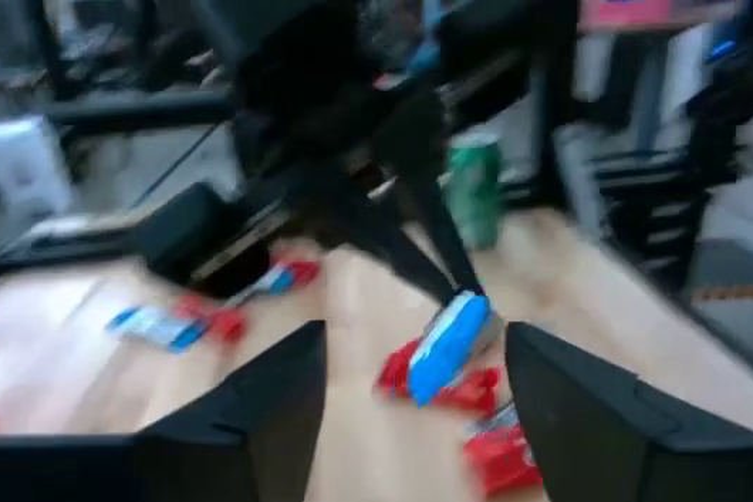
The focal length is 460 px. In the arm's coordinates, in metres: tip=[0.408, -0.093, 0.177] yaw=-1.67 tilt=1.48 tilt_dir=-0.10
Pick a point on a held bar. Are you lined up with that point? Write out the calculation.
Held bar: at (451, 346)
Where the gripper would land if lowered straight down: below the image
Offset right in the image ≈ 0.012 m
Offset up in the image ≈ 0.037 m
Image right, in the arm's axes = (cos(yaw), sin(yaw)) = (cos(-1.67), sin(-1.67)) = (-0.099, -0.995)
Image up, in the arm's axes = (-sin(yaw), cos(yaw)) = (0.995, -0.099)
Move = offset right × image right + offset up × image up = 0.012 × (-0.099, -0.995) + 0.037 × (0.995, -0.099) = (0.036, -0.016) m
Goal = tip + move = (0.408, -0.093) + (0.036, -0.016) = (0.444, -0.109) m
Distance to move = √(0.036² + (-0.016)²) = 0.039 m
Lined up (within 0.02 m)? 0.039 ≥ 0.02, so no
